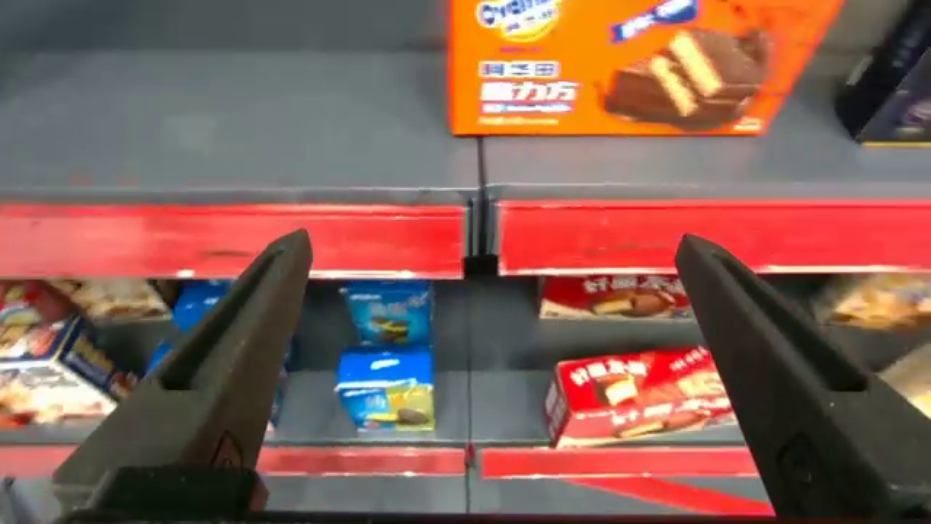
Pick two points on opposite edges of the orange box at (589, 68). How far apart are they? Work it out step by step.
Actual size ~ 18.0 cm
Opposite edges: (447, 68), (803, 68)
Size in pixels = 803 - 447 = 356 px
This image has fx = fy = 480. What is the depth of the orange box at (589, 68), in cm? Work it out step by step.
Distance from the camera = focal length * actual size / size in pixels = 480 * 18.0 / 356 = 24.3 cm
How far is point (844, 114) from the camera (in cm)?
28.3
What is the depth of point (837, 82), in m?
0.312
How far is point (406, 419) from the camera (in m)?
0.543
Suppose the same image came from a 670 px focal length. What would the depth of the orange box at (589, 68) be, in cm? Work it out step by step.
Distance from the camera = focal length * actual size / size in pixels = 670 * 18.0 / 356 = 33.9 cm
